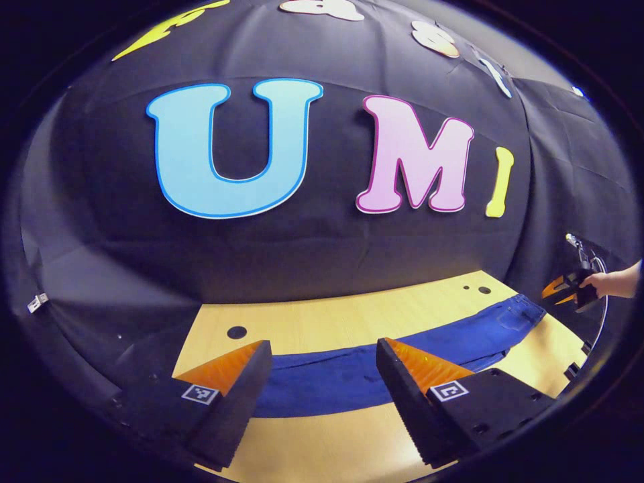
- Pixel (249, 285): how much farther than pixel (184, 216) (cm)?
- Pixel (249, 285) is 14.5cm farther back.
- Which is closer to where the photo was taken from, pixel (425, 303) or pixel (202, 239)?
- pixel (202, 239)
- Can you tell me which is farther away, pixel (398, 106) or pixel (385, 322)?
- I'd go with pixel (385, 322).
